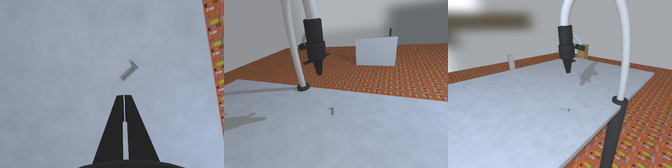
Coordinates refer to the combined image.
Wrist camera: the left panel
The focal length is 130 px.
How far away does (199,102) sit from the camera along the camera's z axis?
1.108 feet

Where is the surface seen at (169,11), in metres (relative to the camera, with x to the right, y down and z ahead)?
(0.128, -0.160, 0.272)

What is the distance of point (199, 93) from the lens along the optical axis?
329 mm

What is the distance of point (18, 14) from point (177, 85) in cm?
40.9

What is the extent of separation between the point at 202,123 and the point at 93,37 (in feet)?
1.28

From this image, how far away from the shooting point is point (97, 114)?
37.4 cm

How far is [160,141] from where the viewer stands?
15.41 inches

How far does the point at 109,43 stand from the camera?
0.31 m

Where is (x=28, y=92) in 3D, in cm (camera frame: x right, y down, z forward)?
(-22.1, 2.3, 36.6)

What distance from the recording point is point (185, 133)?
375 mm

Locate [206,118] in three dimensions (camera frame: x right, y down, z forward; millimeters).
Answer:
(278, 101, 352)

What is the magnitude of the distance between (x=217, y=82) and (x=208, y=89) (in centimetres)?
103.2

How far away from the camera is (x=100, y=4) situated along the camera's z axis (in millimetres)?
281

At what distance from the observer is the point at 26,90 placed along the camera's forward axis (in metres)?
0.36

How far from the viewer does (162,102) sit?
346 millimetres

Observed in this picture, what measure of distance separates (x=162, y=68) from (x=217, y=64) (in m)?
1.07
